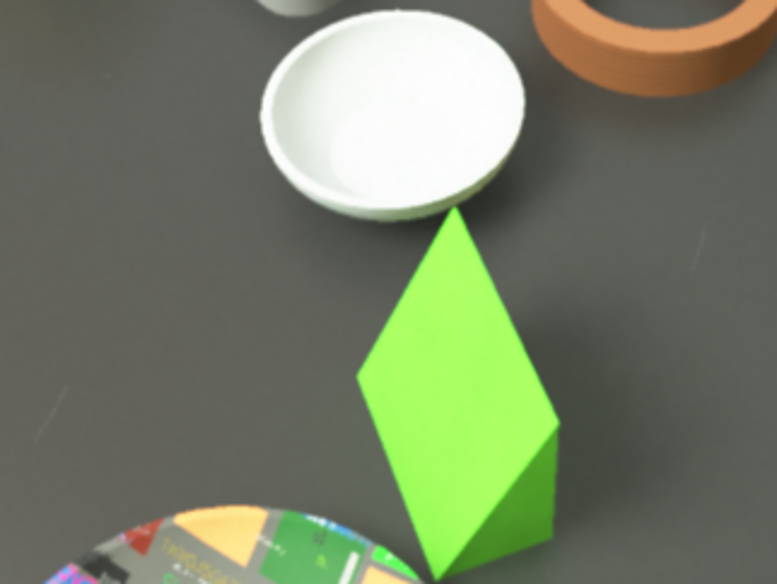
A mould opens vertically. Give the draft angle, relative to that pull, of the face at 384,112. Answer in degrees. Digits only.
89
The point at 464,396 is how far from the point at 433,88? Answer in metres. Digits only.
0.16
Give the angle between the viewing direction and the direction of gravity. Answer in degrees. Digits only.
34
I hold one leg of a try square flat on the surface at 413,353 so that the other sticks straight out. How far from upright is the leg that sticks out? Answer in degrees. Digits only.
63
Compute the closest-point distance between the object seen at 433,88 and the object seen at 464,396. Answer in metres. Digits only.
0.04
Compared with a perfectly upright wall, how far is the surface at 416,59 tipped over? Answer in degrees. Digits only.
43
